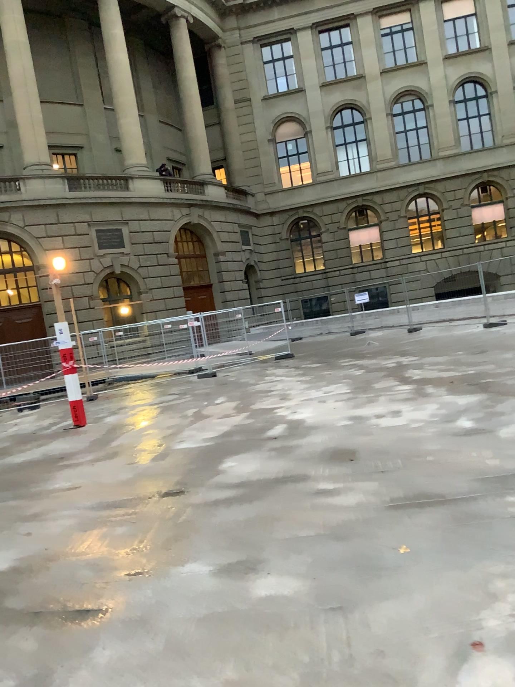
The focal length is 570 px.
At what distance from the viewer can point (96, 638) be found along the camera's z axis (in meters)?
2.77

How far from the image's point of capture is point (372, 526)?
142 inches

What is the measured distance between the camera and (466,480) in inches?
166

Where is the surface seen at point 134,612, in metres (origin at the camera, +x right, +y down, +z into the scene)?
(-0.64, 1.44, 2.98)

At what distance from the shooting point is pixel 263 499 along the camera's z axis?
14.7 feet

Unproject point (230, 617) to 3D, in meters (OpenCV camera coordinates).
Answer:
(-0.12, 1.36, 2.76)

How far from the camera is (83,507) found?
197 inches

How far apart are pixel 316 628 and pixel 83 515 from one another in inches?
112

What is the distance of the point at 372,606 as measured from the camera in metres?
2.64

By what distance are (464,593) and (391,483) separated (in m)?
1.76

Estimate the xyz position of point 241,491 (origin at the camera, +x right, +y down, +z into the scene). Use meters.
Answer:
(-0.13, 1.31, 4.80)

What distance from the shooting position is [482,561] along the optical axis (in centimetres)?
294

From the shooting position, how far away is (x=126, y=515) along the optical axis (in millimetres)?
4629

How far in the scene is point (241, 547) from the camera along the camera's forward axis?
358cm
